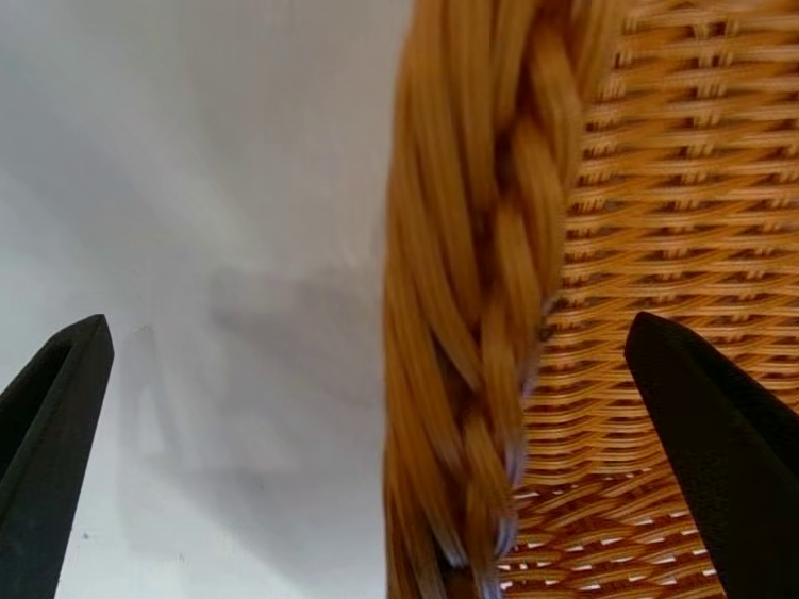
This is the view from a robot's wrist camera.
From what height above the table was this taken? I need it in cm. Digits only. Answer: 13.7
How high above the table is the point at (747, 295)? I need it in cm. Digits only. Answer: 1.6
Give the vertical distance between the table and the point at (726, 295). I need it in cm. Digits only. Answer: 1.6
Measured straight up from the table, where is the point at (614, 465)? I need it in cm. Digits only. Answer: 1.7
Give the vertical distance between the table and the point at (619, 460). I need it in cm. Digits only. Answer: 1.7
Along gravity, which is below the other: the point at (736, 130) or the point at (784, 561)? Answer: point at (736, 130)
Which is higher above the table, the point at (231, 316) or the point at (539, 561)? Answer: point at (539, 561)
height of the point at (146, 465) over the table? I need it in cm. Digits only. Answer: 0.0
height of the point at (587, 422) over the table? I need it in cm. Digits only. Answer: 1.5
